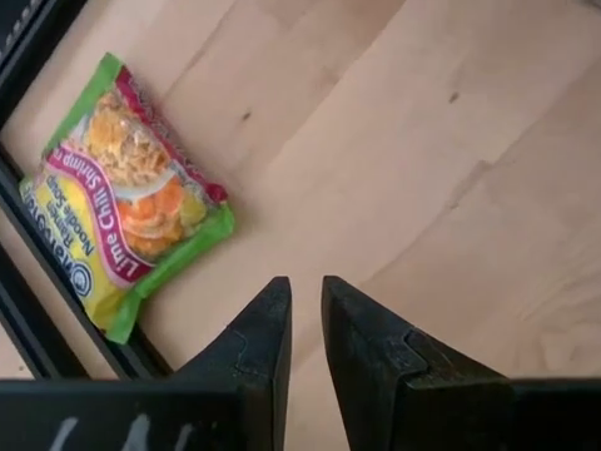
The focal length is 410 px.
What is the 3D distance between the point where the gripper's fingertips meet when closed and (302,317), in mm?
120

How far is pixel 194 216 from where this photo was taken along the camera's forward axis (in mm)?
220

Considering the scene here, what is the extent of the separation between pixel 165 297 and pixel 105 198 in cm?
7.2

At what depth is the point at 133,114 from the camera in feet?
0.791

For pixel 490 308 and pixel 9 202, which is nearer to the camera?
pixel 490 308

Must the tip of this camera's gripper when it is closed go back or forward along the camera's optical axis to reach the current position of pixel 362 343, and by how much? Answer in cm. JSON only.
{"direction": "back", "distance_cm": 3.7}

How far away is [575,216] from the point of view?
0.194m

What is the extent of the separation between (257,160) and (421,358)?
0.636 feet

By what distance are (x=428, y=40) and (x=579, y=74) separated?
0.072 m

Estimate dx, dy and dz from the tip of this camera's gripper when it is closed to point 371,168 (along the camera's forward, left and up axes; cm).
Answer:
(11.4, -3.6, 5.1)

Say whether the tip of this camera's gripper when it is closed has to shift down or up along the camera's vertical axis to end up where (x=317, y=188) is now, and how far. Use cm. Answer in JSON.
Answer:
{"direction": "up", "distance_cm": 4.1}

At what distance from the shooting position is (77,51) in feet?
0.957

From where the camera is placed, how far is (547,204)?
0.650 ft

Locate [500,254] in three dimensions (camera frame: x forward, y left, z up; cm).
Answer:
(20.1, -9.5, -1.4)

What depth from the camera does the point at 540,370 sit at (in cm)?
19.2

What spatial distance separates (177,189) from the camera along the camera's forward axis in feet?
0.717

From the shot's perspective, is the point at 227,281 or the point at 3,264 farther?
the point at 3,264

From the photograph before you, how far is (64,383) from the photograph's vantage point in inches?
1.31

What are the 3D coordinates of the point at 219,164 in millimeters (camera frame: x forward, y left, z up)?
(250, 51, 38)

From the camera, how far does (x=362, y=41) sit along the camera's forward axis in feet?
0.761

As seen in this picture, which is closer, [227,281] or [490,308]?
[490,308]

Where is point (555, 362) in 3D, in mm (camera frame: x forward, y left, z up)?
(191, -115, -62)

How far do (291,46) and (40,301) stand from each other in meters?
0.244

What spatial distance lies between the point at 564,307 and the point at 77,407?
0.695ft

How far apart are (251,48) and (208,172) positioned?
8.2 cm

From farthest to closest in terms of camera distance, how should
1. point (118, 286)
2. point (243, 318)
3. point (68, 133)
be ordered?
point (68, 133)
point (118, 286)
point (243, 318)

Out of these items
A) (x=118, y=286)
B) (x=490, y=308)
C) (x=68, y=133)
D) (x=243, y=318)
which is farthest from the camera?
(x=68, y=133)
